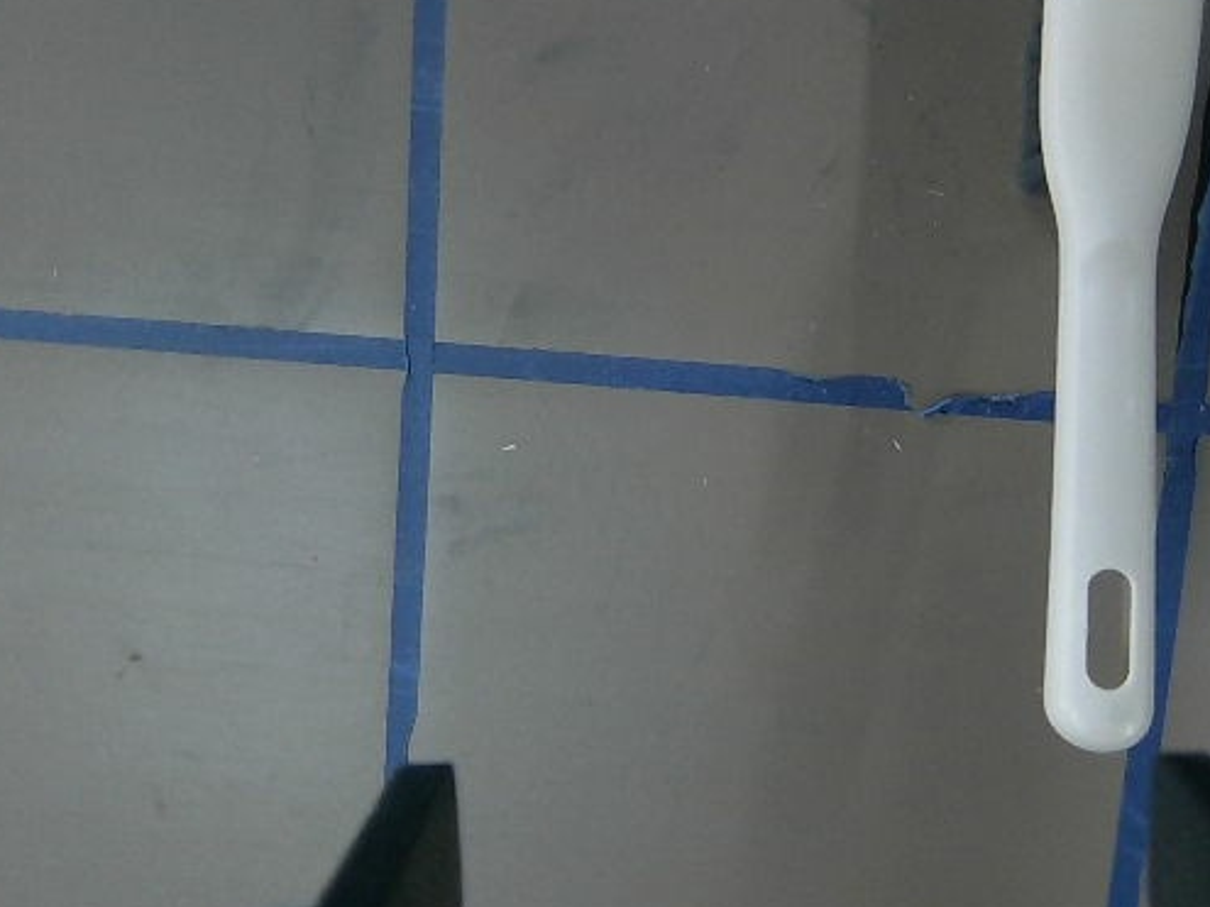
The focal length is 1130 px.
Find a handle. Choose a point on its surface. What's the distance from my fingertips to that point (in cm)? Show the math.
Where the fingertips would meet: at (799, 792), depth ≈ 16.0 cm
Handle: at (1103, 485), depth ≈ 27.1 cm
Ahead = object depth - fingertip depth = 27.1 - 16.0 = 11.1 cm
Right of the fingertips ≈ 8.1 cm
Down from the fingertips ≈ -3.2 cm
Straight-line distance = √(ahead² + right² + down²) = √(11.1² + 8.1² + (-3.2)²) = 14.1 cm
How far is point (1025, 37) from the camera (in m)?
0.334
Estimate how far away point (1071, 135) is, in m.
0.283
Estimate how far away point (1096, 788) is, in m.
0.358
